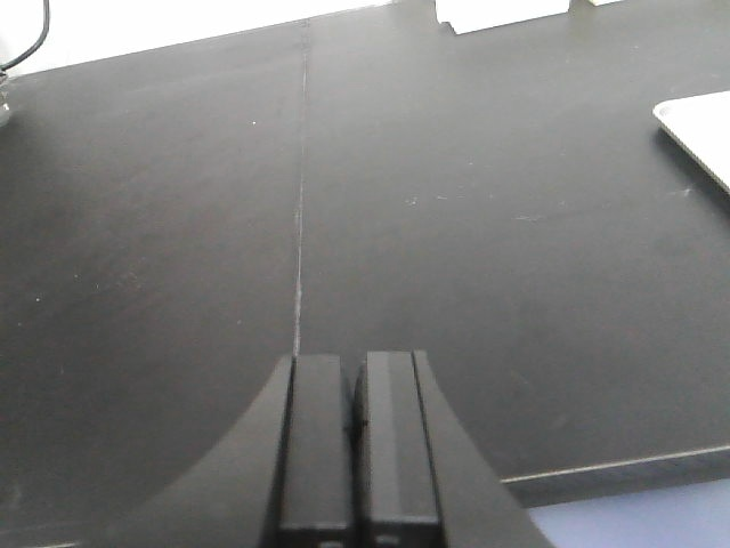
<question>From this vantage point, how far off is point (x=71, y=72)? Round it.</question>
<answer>83 centimetres</answer>
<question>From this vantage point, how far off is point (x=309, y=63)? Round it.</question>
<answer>67 centimetres</answer>
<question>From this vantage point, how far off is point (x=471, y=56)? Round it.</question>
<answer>59 centimetres</answer>
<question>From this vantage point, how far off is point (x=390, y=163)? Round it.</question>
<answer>45 centimetres</answer>
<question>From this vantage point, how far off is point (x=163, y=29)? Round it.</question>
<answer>84 centimetres</answer>
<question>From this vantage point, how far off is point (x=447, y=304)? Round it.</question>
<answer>31 centimetres</answer>
